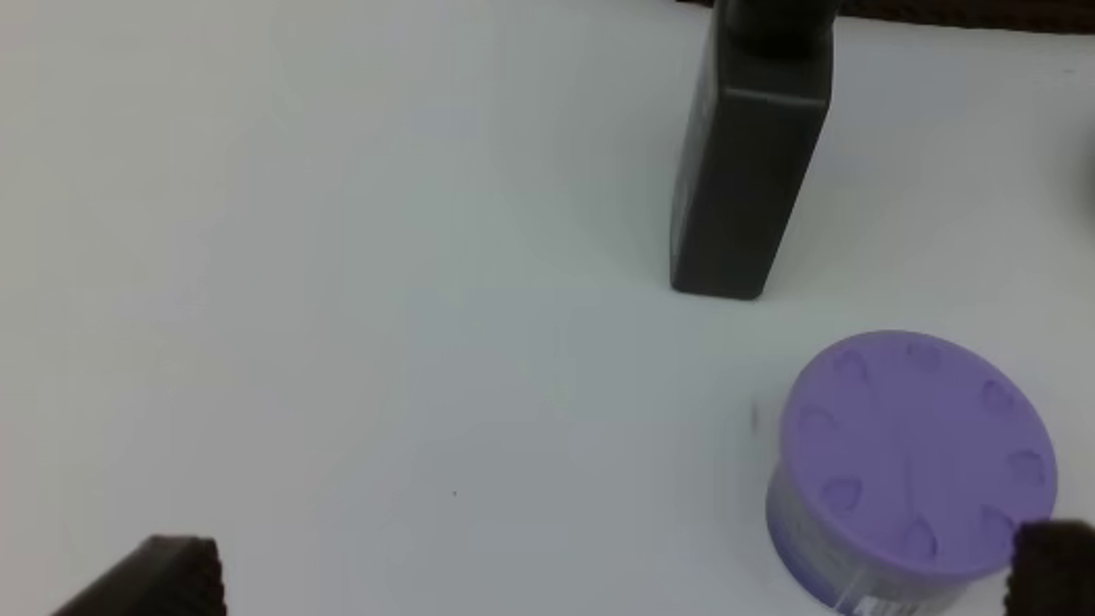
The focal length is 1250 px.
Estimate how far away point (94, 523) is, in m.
0.376
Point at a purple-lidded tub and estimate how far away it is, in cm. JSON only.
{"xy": [915, 453], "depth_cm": 35.0}
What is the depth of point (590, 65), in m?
0.509
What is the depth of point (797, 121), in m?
0.360
